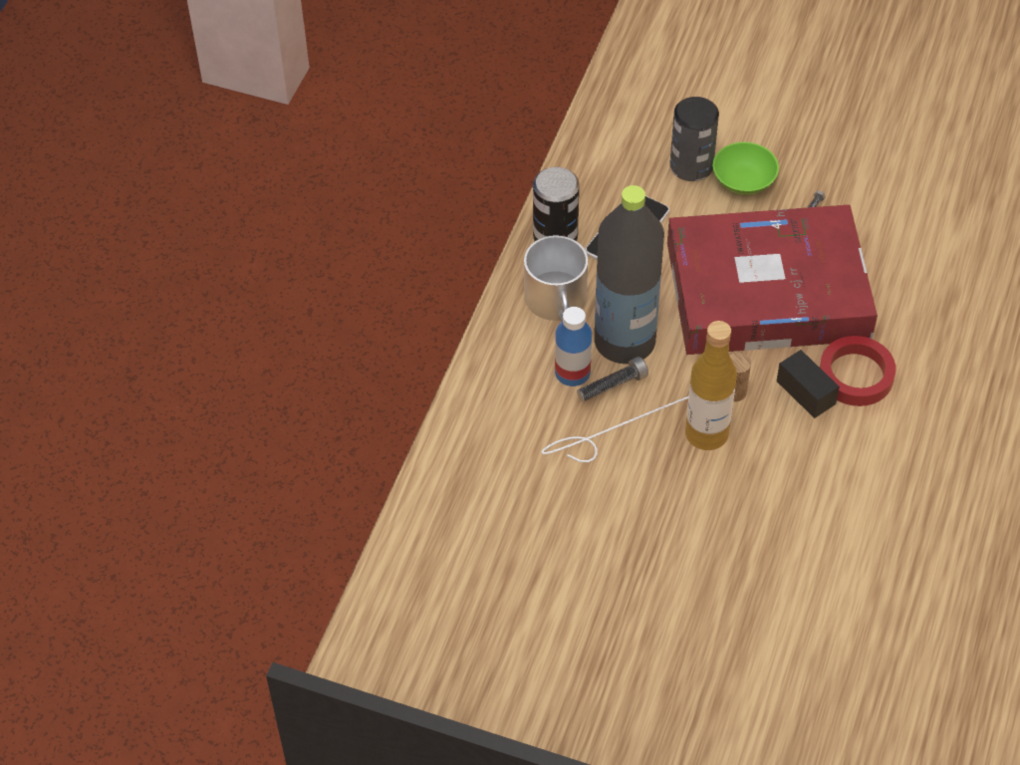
### What's the z-distance of the block seen at (807, 383) from the camera?
2.79 m.

### What's the z-distance of the bottle seen at (628, 279) from the camera?
2.71 m.

### What's the z-distance of pixel (776, 170) from the camera?
3.03 m.

### What's the z-distance of pixel (737, 169) from the camera?
3.07 m.

### What's the z-distance of pixel (767, 223) from the camera?
2.94 m.

### What's the z-distance of pixel (706, 380) from the camera?
2.66 m.

### Depth comparison between pixel (814, 244) and pixel (500, 238): which is farther?
Pixel (500, 238).

### Depth of pixel (571, 147) from the viewer?
3.11 m.

